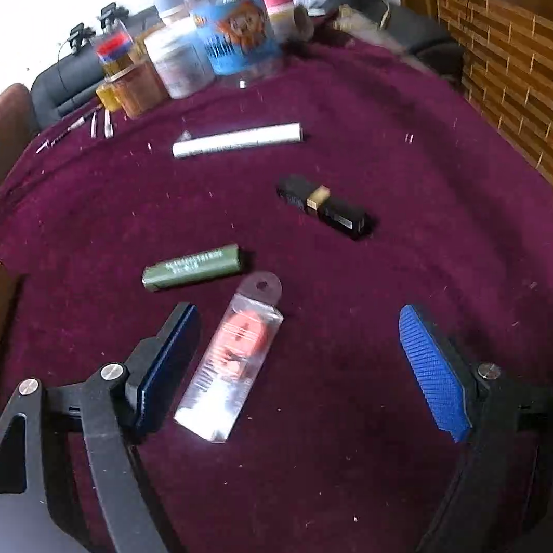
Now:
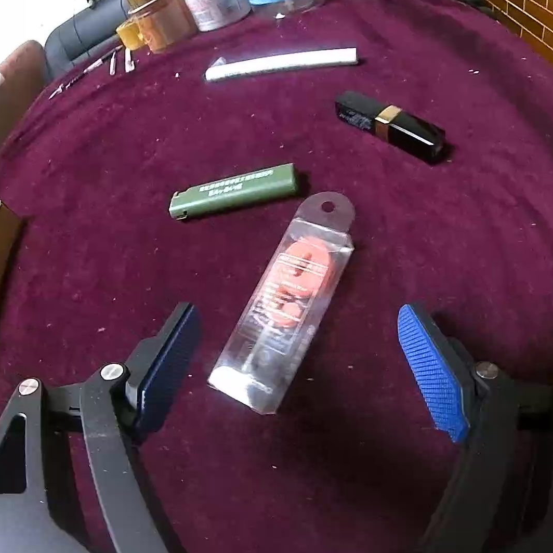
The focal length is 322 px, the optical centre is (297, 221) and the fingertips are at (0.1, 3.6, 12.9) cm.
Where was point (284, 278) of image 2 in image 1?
[226, 343]
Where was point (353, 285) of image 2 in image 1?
[283, 347]
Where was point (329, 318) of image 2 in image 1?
[263, 373]
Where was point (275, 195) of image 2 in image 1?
[225, 273]
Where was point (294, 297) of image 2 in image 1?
[234, 357]
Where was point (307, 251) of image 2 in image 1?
[244, 321]
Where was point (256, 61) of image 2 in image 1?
[216, 137]
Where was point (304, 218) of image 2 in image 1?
[243, 294]
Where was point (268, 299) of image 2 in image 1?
[215, 358]
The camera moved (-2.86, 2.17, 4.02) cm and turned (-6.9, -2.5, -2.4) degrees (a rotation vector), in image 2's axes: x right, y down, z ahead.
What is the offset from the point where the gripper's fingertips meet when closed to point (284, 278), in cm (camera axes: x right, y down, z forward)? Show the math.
Match in image 1: (226, 343)
Lens distortion: too large to triangulate
Depth ~ 14.1 cm
Right of the camera = (x - centre x) * depth / focal length = (284 - 297) * 14.1 / 322 = -0.6 cm
Down from the camera = (y - centre y) * depth / focal length = (278 - 221) * 14.1 / 322 = 2.5 cm
Offset = (right, down, depth) - fingertips = (-0.6, 2.5, 14.1) - (0.1, 3.6, 12.9) = (-0.7, -1.1, 1.2) cm
Would the fingertips close on that exact spot? maybe
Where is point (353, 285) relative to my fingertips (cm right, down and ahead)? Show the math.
Match in image 1: (283, 347)
Lens distortion: small
With the camera's turn undone = (283, 347) rotated by (6.9, 2.5, 2.4) degrees = (293, 304)
Parallax in x = 293 - 353 = -60 px
Pixels from centre = 293 - 297 = -4 px
Depth = (focal length * move right - pixels from centre * move ahead) / parallax = (322 * (-2.86) - (-4) * 4.02) / (-60) = (-920.92 - (-16.08)) / (-60) = -904.84 / (-60) = 15.1 cm
Right of the camera = (x - centre x) * depth / focal length = (353 - 297) * 15.1 / 322 = 2.6 cm
Down from the camera = (y - centre y) * depth / focal length = (285 - 221) * 15.1 / 322 = 3.0 cm
Offset = (right, down, depth) - fingertips = (2.6, 3.0, 15.1) - (0.1, 3.6, 12.9) = (2.5, -0.6, 2.2) cm
Would the fingertips close on that exact spot? no
